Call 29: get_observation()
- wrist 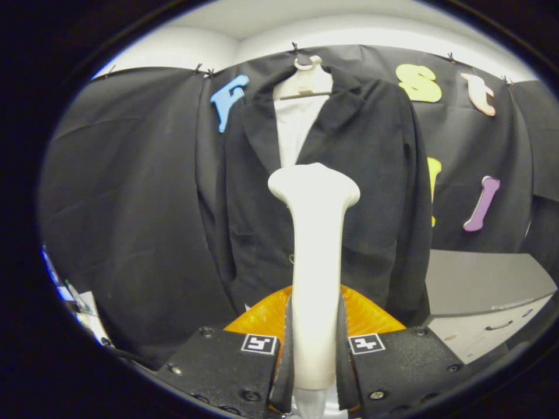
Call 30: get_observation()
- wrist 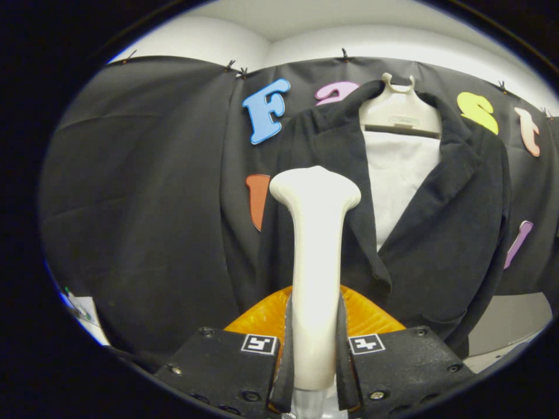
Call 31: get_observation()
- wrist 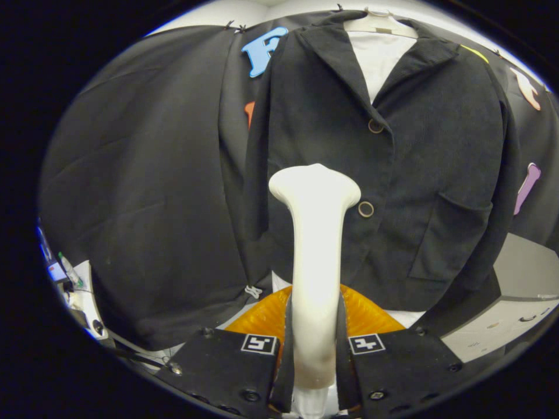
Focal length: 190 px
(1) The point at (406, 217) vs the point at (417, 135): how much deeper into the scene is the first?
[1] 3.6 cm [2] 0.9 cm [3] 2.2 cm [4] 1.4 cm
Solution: 1
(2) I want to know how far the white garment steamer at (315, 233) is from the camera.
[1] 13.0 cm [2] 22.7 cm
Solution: 1
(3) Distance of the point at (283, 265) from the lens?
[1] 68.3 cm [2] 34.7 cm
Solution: 2
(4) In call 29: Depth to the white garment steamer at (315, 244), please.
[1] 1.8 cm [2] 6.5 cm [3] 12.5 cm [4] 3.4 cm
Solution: 3
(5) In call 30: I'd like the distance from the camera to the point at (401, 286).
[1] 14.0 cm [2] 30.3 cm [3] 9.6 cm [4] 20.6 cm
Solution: 4
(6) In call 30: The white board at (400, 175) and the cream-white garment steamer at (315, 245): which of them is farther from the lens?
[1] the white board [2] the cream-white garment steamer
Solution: 1
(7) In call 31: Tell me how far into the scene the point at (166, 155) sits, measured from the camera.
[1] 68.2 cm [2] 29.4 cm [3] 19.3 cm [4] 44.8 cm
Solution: 1
